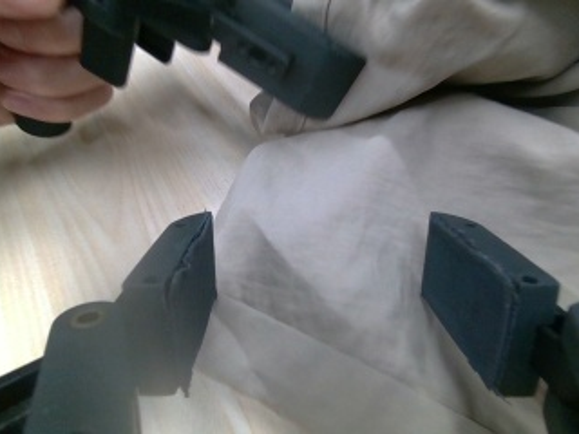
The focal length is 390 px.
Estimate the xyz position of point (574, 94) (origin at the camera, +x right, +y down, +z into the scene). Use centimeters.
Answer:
(10.5, -4.5, 14.5)

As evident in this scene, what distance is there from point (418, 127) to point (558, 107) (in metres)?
0.05

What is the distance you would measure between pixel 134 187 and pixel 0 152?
0.328ft

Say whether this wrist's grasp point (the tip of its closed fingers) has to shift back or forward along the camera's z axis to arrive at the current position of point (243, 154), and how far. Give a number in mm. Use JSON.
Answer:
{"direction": "forward", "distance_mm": 60}

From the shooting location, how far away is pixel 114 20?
10.8 cm

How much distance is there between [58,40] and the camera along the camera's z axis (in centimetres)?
13.6

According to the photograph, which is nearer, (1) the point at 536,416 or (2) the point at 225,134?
(1) the point at 536,416

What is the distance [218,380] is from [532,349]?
81 mm

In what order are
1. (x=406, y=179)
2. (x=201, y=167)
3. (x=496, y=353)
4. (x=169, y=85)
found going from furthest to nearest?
(x=169, y=85) > (x=201, y=167) > (x=406, y=179) > (x=496, y=353)

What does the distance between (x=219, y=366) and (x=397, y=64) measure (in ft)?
0.38

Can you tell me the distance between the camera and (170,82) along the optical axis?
0.712ft

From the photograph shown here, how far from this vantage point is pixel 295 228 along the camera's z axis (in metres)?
0.13

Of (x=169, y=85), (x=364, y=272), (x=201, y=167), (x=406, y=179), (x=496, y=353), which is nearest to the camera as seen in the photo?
(x=496, y=353)

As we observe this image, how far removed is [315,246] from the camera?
11.8cm

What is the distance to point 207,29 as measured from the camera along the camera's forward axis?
11.2cm

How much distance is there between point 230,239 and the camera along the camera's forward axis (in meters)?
0.13

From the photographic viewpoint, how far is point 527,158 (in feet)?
0.38

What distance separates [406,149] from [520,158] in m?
0.04

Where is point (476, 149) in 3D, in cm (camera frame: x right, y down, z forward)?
(6.2, -2.3, 13.1)

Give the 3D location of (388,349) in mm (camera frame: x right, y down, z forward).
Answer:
(23, 31, 93)

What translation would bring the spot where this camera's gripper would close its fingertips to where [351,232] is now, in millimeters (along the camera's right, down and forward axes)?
(12, -2, 10)

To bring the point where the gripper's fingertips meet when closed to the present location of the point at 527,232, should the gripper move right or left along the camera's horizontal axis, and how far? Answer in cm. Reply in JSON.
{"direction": "right", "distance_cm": 5.6}

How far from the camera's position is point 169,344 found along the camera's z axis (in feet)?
0.23

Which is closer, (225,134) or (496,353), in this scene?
(496,353)

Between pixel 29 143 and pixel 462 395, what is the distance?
0.770 feet

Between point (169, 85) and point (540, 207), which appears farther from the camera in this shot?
point (169, 85)

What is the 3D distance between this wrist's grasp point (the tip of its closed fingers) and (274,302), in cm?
2.1
